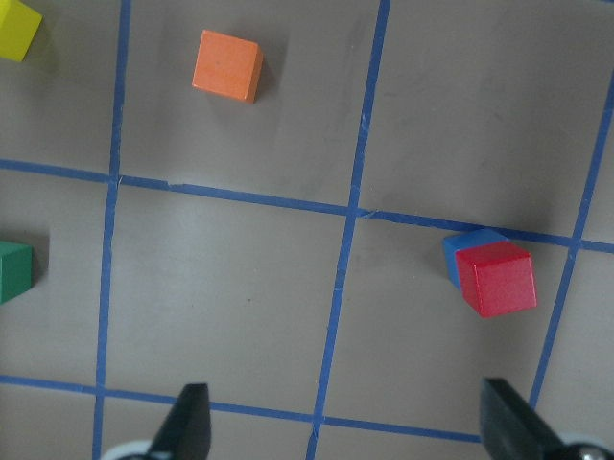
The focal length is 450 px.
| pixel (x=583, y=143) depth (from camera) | 44.7 centimetres |
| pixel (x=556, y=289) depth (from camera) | 47.6 centimetres |
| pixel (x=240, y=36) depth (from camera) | 42.8 centimetres |
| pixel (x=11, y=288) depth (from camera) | 44.0 centimetres |
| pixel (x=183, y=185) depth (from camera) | 45.5 centimetres |
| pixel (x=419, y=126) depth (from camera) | 44.4 centimetres |
